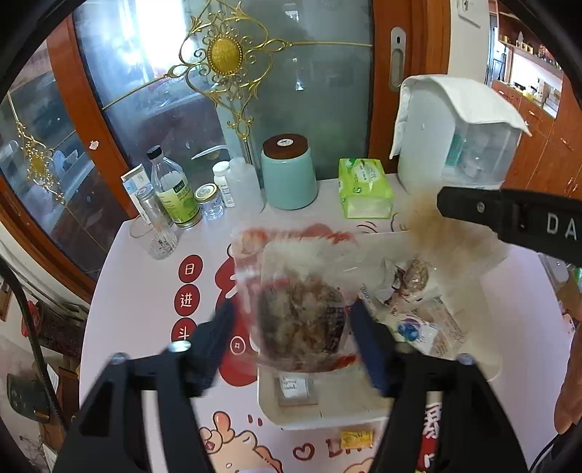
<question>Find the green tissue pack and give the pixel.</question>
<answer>x=363, y=189</answer>
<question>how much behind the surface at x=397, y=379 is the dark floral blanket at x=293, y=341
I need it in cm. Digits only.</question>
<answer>Dark floral blanket not visible.</answer>
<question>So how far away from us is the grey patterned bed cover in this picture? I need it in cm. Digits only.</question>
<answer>Can't see any grey patterned bed cover.</answer>
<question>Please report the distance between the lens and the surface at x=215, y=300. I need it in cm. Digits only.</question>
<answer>36.4</answer>
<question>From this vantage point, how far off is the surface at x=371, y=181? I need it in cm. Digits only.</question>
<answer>39.7</answer>
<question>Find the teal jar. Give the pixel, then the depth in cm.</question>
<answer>x=288, y=174, 39.9 centimeters</answer>
